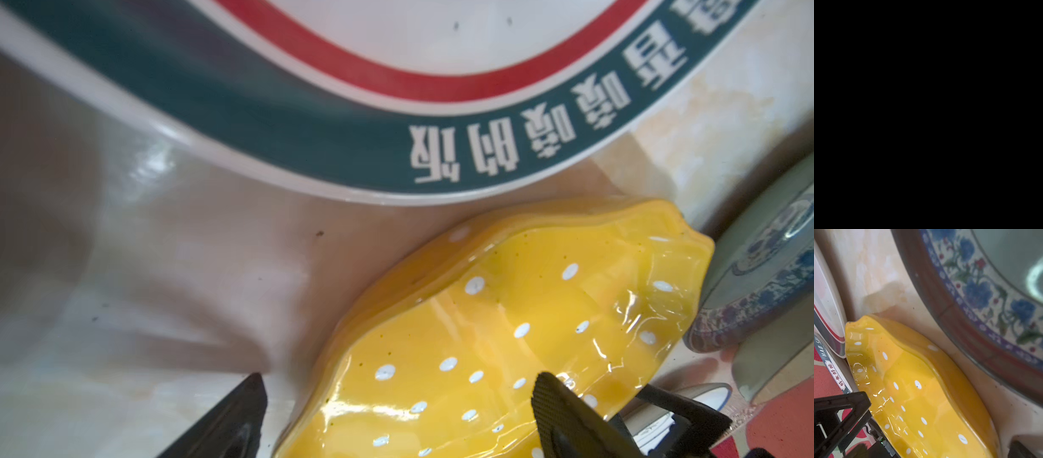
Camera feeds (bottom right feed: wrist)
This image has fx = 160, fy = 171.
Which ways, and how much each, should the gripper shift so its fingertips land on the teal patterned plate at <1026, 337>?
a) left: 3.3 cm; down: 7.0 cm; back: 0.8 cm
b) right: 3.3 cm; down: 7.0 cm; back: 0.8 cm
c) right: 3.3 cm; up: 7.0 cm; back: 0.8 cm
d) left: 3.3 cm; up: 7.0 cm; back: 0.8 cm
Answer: c)
